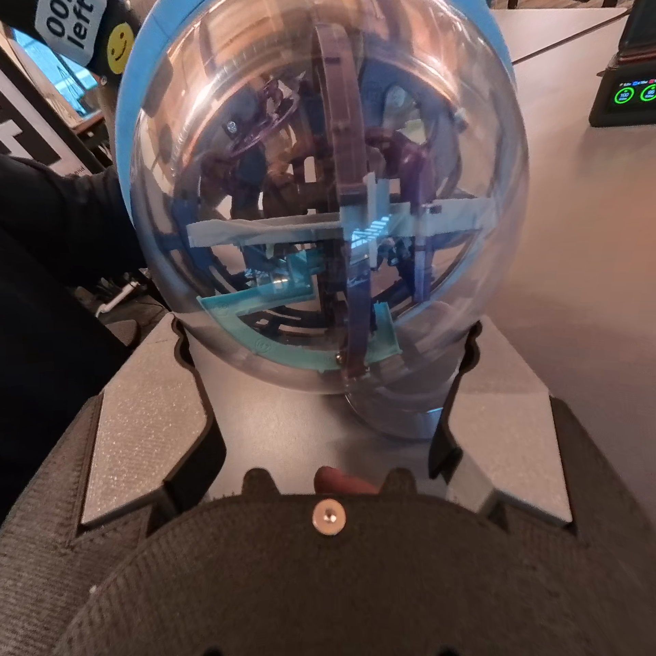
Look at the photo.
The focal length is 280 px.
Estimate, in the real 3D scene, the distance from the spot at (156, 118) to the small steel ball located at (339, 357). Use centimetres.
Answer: 9.0 cm
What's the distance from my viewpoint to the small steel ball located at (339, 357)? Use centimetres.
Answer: Maybe 9.5 cm.
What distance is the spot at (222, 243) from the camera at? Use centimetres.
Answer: Close to 8.3 cm.
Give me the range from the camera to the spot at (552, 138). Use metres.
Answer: Roughly 0.303 m from the viewpoint.
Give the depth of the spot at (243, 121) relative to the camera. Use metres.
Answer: 0.075 m, roughly.
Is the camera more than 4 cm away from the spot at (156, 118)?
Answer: yes
